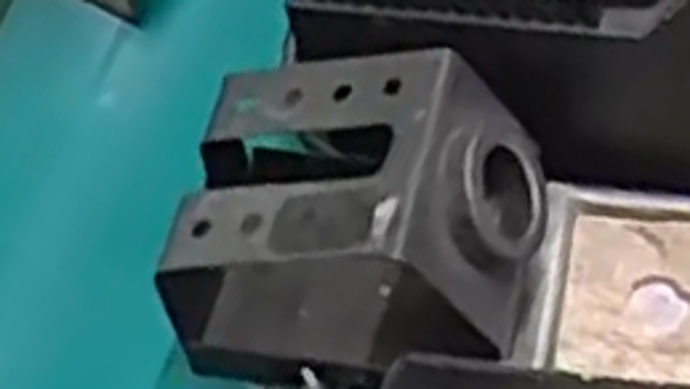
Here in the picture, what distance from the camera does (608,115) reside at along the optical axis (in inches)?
16.57

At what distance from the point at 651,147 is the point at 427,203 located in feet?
0.28

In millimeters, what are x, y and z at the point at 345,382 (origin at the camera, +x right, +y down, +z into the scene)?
(0, 52, 419)

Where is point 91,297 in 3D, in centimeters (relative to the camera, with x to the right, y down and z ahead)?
(-7.6, 3.1, 46.9)

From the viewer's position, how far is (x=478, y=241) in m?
0.38

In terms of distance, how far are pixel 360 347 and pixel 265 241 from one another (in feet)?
0.24

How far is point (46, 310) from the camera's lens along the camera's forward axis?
474 mm

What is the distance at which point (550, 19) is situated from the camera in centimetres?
39.7

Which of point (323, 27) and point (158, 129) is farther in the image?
point (158, 129)

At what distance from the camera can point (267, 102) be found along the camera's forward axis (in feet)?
1.36

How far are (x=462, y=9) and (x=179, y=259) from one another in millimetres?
100

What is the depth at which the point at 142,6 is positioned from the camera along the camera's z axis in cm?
49.9

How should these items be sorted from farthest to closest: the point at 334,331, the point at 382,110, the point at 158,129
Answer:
1. the point at 158,129
2. the point at 334,331
3. the point at 382,110

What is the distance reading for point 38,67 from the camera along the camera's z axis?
51.4 centimetres

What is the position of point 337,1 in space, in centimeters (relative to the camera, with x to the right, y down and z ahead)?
(-0.2, -5.4, 42.0)

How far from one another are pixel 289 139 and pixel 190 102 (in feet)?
0.30

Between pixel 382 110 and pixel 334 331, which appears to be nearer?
pixel 382 110

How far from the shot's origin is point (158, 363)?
1.451 feet

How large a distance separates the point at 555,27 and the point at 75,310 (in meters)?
0.17

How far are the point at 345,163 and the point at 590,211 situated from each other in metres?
0.09

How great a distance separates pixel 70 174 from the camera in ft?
1.63

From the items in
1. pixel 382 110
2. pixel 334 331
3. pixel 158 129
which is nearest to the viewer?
pixel 382 110
